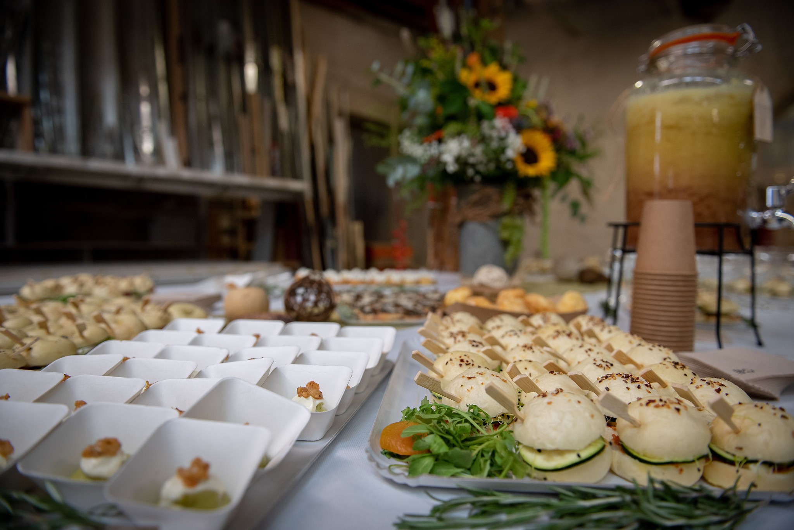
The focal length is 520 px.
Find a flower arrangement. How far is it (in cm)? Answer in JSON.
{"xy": [478, 129], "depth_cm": 98.4}
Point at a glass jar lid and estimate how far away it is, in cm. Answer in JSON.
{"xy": [703, 43], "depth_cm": 60.3}
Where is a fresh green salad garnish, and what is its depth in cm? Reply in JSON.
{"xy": [460, 442], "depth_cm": 33.1}
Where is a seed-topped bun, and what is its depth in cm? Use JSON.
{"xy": [665, 430], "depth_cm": 30.9}
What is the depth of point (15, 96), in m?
1.287
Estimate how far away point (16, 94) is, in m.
1.315
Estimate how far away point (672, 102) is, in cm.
60.9
